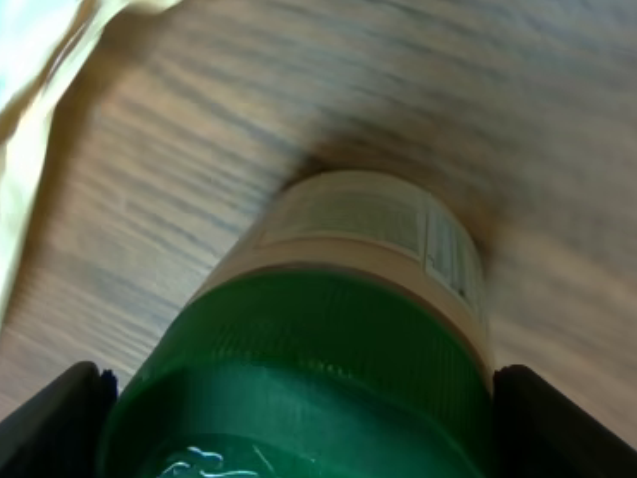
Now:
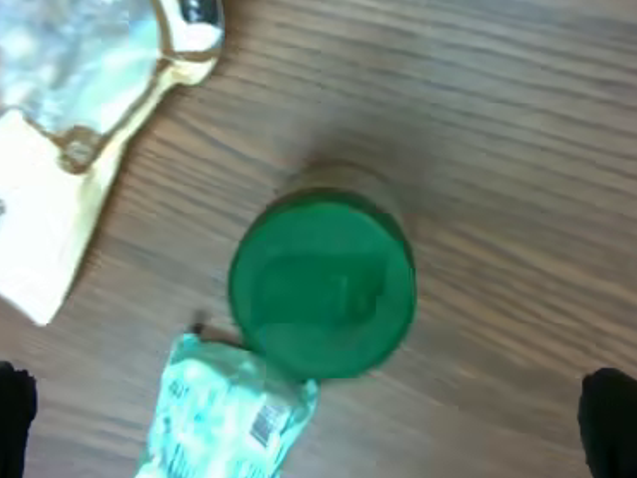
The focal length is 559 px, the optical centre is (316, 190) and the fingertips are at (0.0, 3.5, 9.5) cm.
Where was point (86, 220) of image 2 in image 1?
[5, 236]
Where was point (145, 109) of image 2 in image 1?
[80, 51]
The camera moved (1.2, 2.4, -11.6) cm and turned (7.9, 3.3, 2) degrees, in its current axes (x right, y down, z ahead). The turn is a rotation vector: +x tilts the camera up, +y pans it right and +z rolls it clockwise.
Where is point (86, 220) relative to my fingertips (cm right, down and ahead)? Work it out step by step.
In image 1: (5, 236)
Lens distortion: small
Without the rotation = (5, 236) rotated by (-7.9, -3.3, -2) degrees = (-43, 330)
Disparity in x = -43 - 86 = -129 px
Pixels from centre = -43 - 316 = -359 px
Depth = (focal length · move right - pixels from centre · move ahead) / disparity = (559 · 1.2 - (-359) · (-11.6)) / (-129) = (670.8 - 4164.4) / (-129) = -3493.6 / (-129) = 27.1 cm
Right of the camera = (x - centre x) · depth / focal length = (86 - 316) · 27.1 / 559 = -11.2 cm
Down from the camera = (y - centre y) · depth / focal length = (220 - 190) · 27.1 / 559 = 1.5 cm
From the fingertips = (right, down, depth) - fingertips = (-11.2, 1.5, 27.1) - (0.0, 3.5, 9.5) = (-11.2, -2.0, 17.6) cm
Is that point where the fingertips would close? no
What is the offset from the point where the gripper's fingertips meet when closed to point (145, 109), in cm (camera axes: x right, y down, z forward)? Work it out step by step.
In image 1: (80, 51)
Lens distortion: small
Without the rotation = (80, 51) rotated by (-7.9, -3.3, -2) degrees = (44, 137)
Disparity in x = 44 - 145 = -101 px
Pixels from centre = 44 - 316 = -272 px
Depth = (focal length · move right - pixels from centre · move ahead) / disparity = (559 · 1.2 - (-272) · (-11.6)) / (-101) = (670.8 - 3155.2) / (-101) = -2484.4 / (-101) = 24.6 cm
Right of the camera = (x - centre x) · depth / focal length = (145 - 316) · 24.6 / 559 = -7.5 cm
Down from the camera = (y - centre y) · depth / focal length = (109 - 190) · 24.6 / 559 = -3.6 cm
From the fingertips = (right, down, depth) - fingertips = (-7.5, -3.6, 24.6) - (0.0, 3.5, 9.5) = (-7.5, -7.1, 15.1) cm
Is that point where the fingertips would close? no
